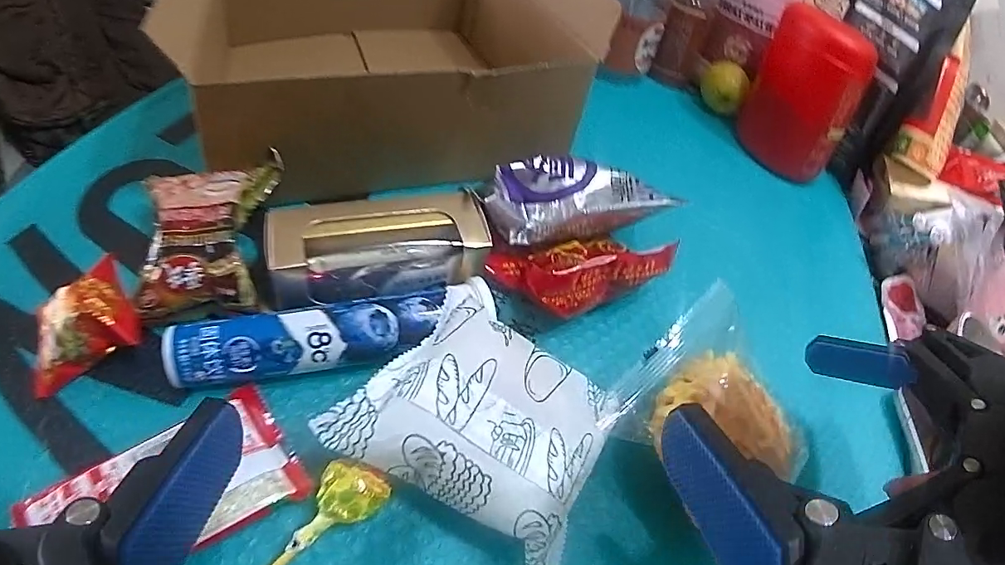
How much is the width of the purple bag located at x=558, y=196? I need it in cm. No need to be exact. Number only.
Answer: 4
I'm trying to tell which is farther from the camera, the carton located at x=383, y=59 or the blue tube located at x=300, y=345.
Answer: carton
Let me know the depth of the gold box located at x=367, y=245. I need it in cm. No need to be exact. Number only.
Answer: 23
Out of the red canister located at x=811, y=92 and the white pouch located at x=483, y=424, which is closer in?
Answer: white pouch
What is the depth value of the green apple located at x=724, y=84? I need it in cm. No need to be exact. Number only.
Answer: 43
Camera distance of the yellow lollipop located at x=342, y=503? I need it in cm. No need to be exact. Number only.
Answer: 17
